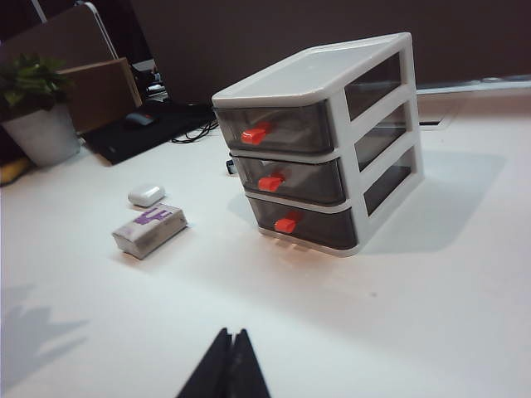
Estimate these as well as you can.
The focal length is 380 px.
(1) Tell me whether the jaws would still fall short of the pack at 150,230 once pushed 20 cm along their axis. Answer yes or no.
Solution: yes
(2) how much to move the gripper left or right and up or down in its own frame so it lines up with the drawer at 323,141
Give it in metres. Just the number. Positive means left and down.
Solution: (-0.046, 0.033)
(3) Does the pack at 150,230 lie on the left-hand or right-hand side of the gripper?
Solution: left
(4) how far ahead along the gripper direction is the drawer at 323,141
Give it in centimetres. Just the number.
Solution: 21.0
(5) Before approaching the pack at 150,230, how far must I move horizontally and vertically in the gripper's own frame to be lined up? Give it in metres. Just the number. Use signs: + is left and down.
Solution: (0.136, 0.180)
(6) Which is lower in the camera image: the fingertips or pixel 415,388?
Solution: pixel 415,388
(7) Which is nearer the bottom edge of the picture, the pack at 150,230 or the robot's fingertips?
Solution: the robot's fingertips
